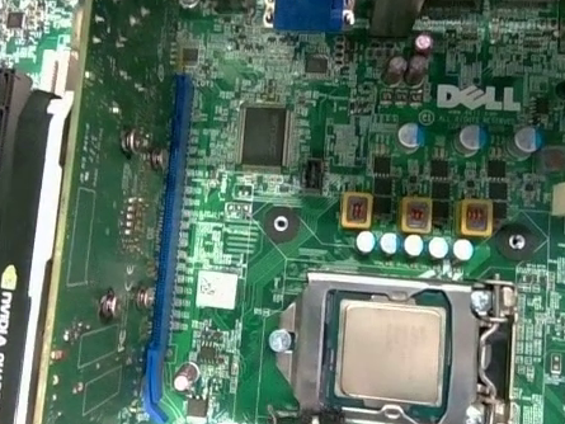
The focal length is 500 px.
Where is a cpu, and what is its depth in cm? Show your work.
Pixel: (391, 353)
Edges: (339, 348), (443, 356)
Span in the image = √((443 − 339)² + (356 − 348)²) = 104 px
Real span ≈ 3.2 cm
Depth = focal length × real span / span in the image = 500 × 3.2 / 104 = 15.4 cm
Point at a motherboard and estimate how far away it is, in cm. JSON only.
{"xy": [272, 212], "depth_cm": 16.7}
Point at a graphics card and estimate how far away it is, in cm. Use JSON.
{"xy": [10, 314], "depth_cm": 9.9}
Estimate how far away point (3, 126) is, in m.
0.17
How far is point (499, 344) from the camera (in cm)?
15.5
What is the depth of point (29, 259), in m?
0.10
